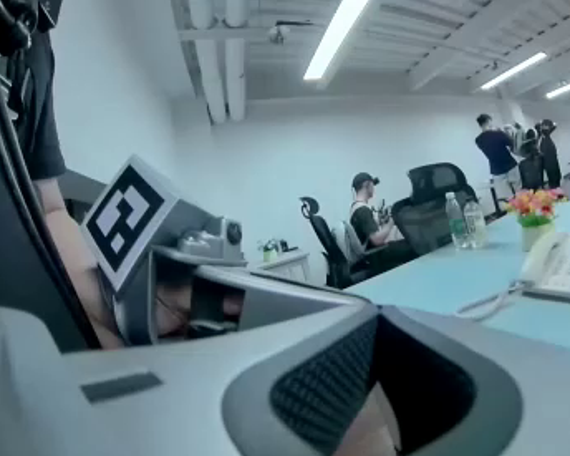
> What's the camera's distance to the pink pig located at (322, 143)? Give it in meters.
This image doesn't seem to have a pink pig in it.
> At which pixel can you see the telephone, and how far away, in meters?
(564, 266), 0.30 m
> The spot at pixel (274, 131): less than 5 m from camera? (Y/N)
Y
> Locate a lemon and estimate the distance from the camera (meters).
This photo doesn't show any lemon.
